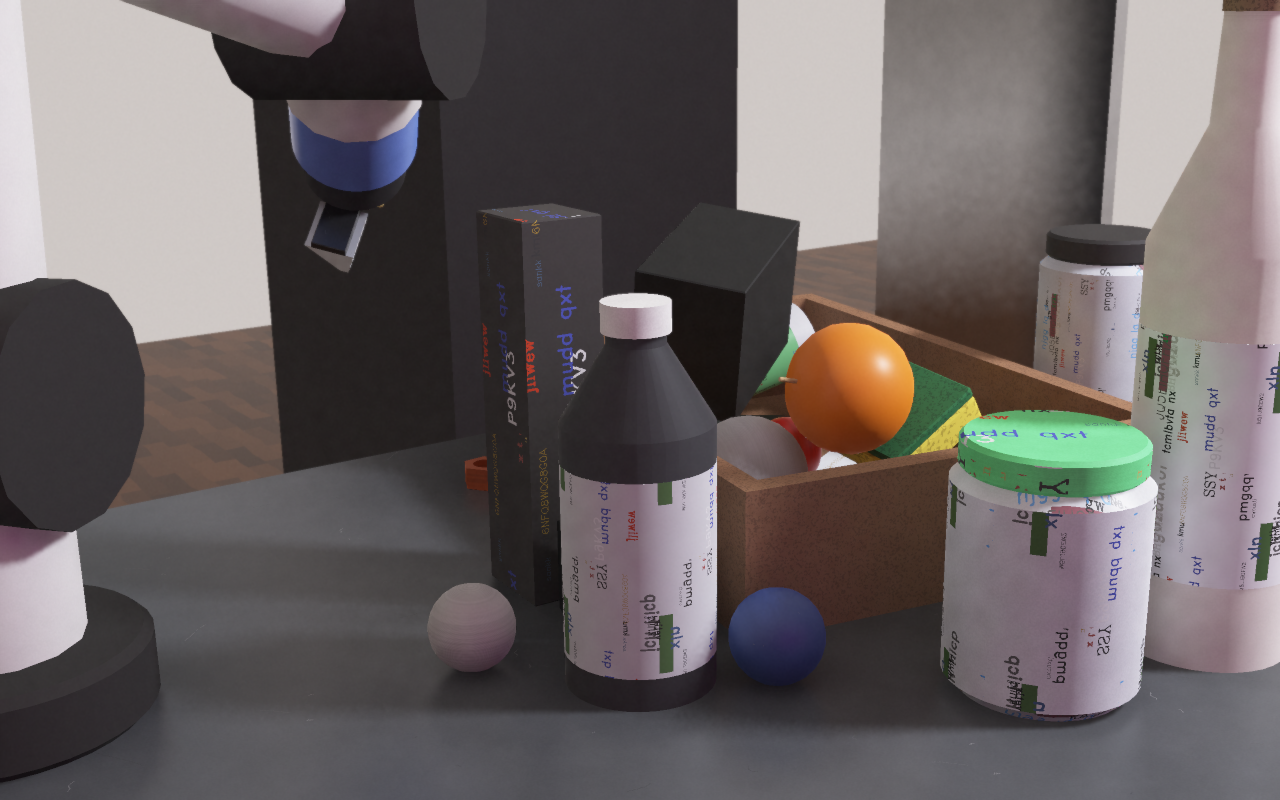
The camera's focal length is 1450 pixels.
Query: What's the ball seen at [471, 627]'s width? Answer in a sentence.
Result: The true width of the ball seen at [471, 627] is 0.04 m.
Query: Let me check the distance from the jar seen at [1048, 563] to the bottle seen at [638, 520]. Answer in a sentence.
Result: The actual distance between the jar seen at [1048, 563] and the bottle seen at [638, 520] is close to 0.17 m.
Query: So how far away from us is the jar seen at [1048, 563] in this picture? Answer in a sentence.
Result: Along the camera's viewing axis, the jar seen at [1048, 563] is 0.58 m out.
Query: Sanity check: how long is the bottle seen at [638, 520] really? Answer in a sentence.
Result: At its longest, the bottle seen at [638, 520] measures roughly 0.18 m.
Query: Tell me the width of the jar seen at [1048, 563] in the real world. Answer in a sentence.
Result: Side to side, the width of the jar seen at [1048, 563] is about 0.08 m.
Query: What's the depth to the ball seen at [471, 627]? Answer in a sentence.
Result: The distance between the camera and the ball seen at [471, 627] comes out to 0.63 m.
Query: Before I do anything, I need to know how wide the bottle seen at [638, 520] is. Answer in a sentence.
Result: The bottle seen at [638, 520] has a width of 0.07 m.
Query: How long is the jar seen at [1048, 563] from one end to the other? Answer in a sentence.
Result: The longest visible dimension of the jar seen at [1048, 563] is 0.13 m.
